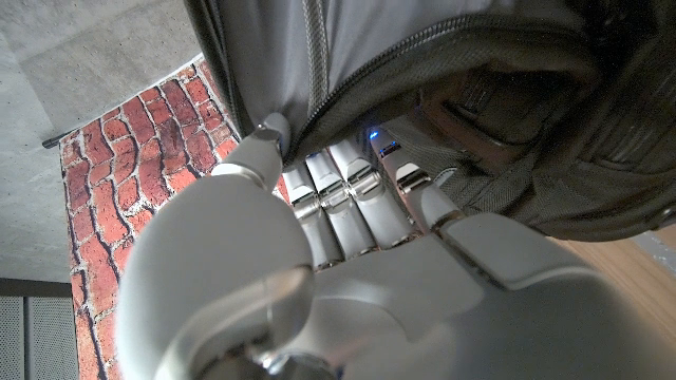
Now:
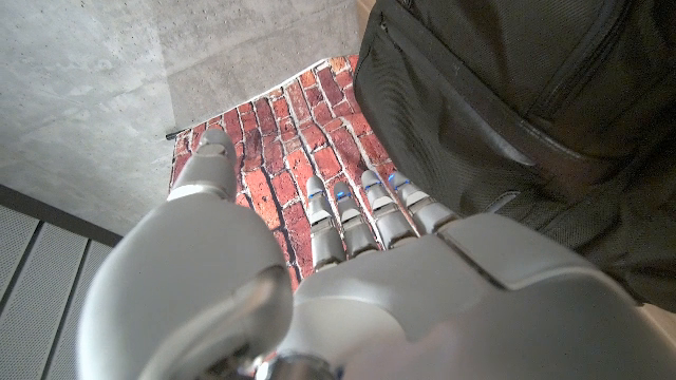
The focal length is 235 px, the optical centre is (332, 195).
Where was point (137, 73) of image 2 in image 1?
out of view
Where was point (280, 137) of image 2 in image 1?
[203, 126]
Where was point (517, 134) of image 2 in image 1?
[450, 122]
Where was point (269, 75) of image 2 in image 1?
[173, 51]
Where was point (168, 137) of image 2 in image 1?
[47, 145]
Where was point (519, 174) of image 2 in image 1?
[456, 153]
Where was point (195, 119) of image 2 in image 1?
[83, 117]
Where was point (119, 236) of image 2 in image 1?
[8, 280]
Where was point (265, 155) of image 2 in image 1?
[189, 150]
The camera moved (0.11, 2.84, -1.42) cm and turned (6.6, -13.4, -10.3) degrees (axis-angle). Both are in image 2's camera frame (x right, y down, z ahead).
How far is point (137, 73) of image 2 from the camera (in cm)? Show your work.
Same point in image 1: out of view, so can't triangulate
Depth by eye: about 82.3 cm
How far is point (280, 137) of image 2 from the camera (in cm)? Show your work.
Same point in image 1: (203, 126)
Lens distortion: small
Without the rotation = (203, 126) rotated by (-6.6, 13.4, 10.3) degrees = (280, 144)
Parallax in y = 144 - 137 = 7 px, too small to triangulate
Depth by eye: about 83.4 cm
